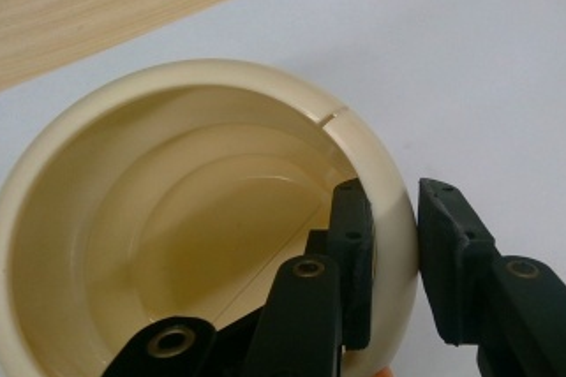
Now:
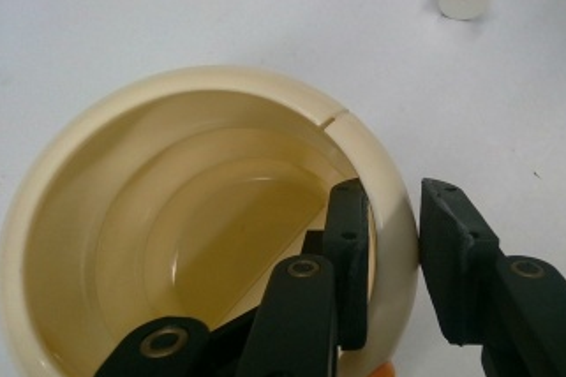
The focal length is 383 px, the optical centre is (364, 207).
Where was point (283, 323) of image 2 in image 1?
on the gripper
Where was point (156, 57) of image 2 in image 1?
[562, 187]
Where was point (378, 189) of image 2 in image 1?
moved
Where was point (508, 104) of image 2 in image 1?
out of view
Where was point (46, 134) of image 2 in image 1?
hidden
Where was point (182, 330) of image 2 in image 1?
on the gripper
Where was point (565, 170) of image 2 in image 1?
out of view
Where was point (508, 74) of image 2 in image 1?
out of view
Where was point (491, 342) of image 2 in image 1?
on the gripper
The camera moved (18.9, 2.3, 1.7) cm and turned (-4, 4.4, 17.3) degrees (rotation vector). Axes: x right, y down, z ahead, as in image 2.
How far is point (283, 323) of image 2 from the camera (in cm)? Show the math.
In image 1: it moves with the camera, so can't triangulate
Depth by eye ≈ 6.0 cm
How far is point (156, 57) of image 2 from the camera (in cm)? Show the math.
In image 1: (562, 187)
Lens distortion: small
Without the rotation = (562, 187) rotated by (4, -4.4, -17.3) degrees = (510, 109)
Parallax in x = 510 − 156 = 354 px
Pixels from centre = 510 − 364 = 146 px
Depth = (focal length × move right − pixels from centre × move ahead) ÷ parallax = (383 × 18.9 − 146 × 1.7) ÷ 354 = (7238.7 − 248.2) ÷ 354 = 6990.5 ÷ 354 = 19.7 cm
